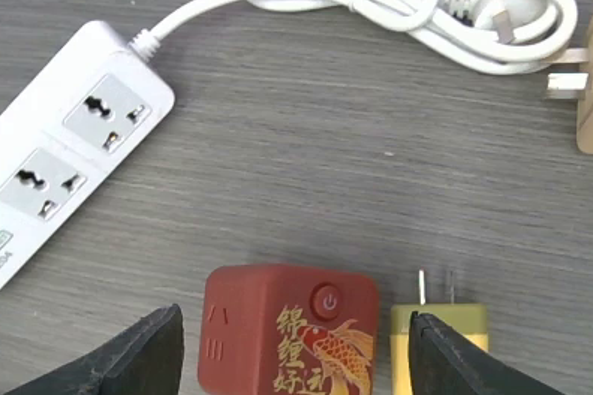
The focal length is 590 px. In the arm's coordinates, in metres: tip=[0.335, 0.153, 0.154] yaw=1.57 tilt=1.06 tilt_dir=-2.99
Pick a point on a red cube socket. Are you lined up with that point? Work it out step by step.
Red cube socket: at (288, 346)
Where the gripper would land if it went straight down: (349, 334)
Gap right in the picture ≈ -0.020 m
Gap up in the picture ≈ -0.004 m
Picture right, in the arm's axes = (cos(yaw), sin(yaw)) = (cos(1.57), sin(1.57)) = (0.001, 1.000)
Picture up, in the arm's axes = (-sin(yaw), cos(yaw)) = (-1.000, 0.001)
Move = gap right × picture right + gap up × picture up = -0.020 × (0.001, 1.000) + (-0.004) × (-1.000, 0.001) = (0.004, -0.020) m
New position = tip + move = (0.335, 0.153) + (0.004, -0.020) = (0.339, 0.133) m
Distance to move = √(0.004² + (-0.020)²) = 0.02040 m
Lined up (within 0.02 m)? 0.02040 ≥ 0.02, so no
